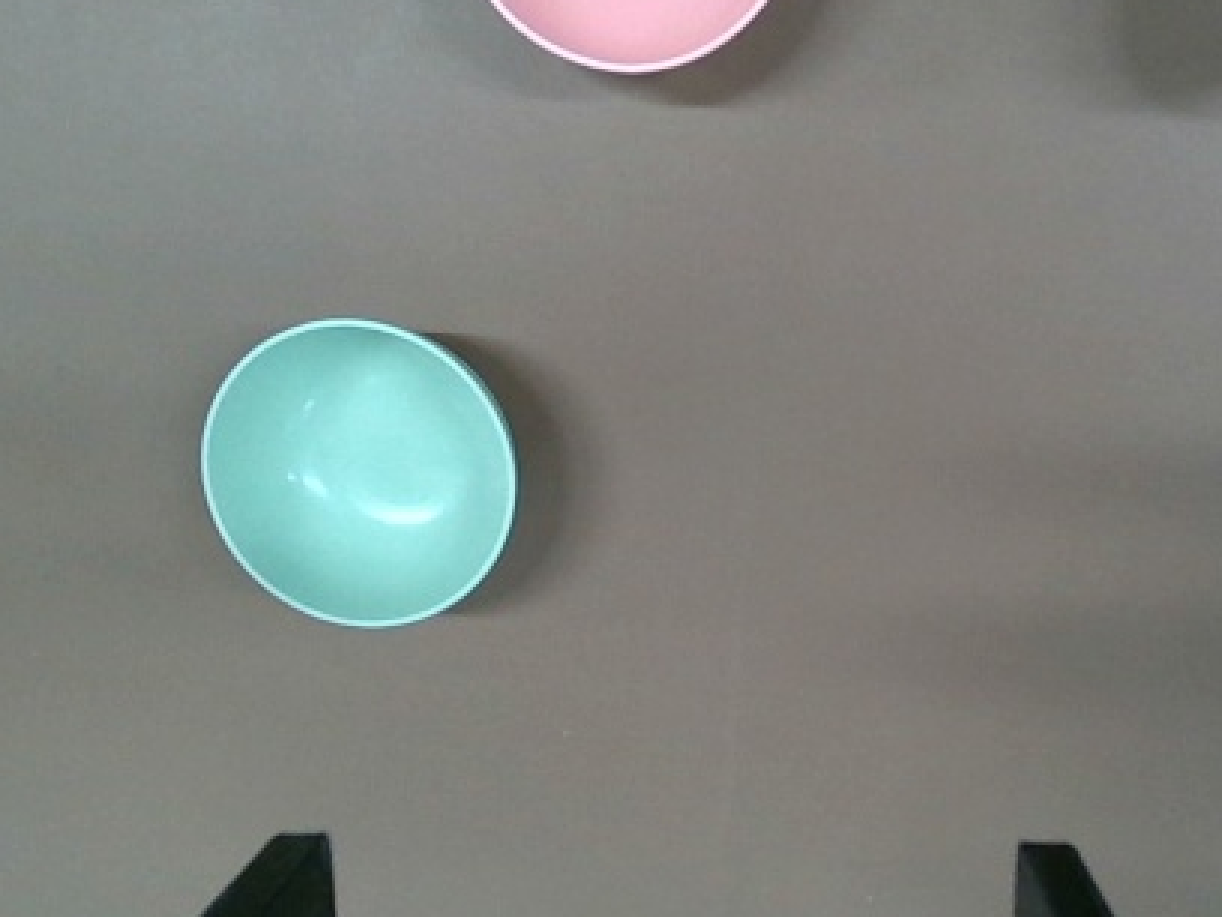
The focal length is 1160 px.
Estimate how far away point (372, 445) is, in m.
0.54
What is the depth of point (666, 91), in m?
0.50
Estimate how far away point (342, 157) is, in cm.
51.5
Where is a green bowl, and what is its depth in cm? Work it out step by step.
Location: (360, 474)
Edge pixels: (202, 473), (516, 473)
Span in the image = 516 - 202 = 314 px
Physical span ≈ 13.2 cm
Depth = focal length * physical span / span in the image = 1160 * 13.2 / 314 = 48.8 cm
